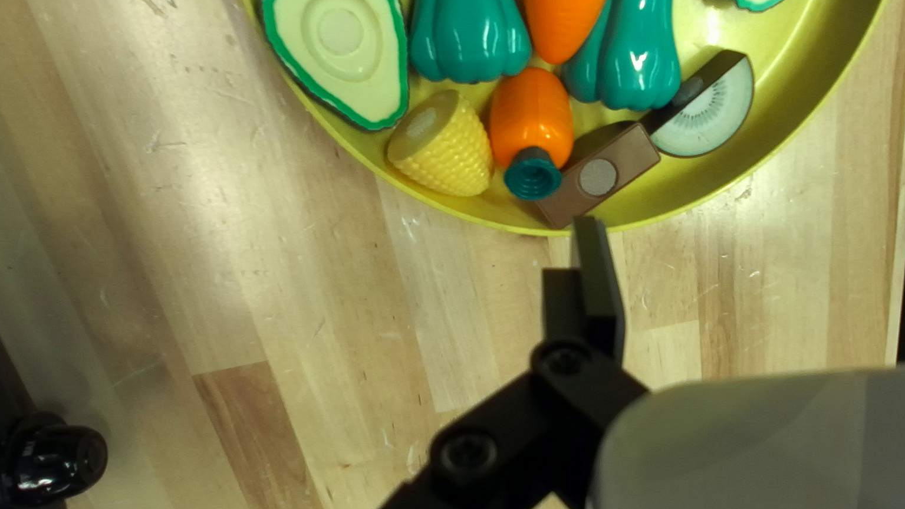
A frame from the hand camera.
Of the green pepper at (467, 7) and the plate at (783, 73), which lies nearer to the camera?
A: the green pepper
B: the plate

A

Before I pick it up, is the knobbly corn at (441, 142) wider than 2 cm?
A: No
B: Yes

B

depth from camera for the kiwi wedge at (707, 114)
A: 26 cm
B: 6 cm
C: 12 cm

A

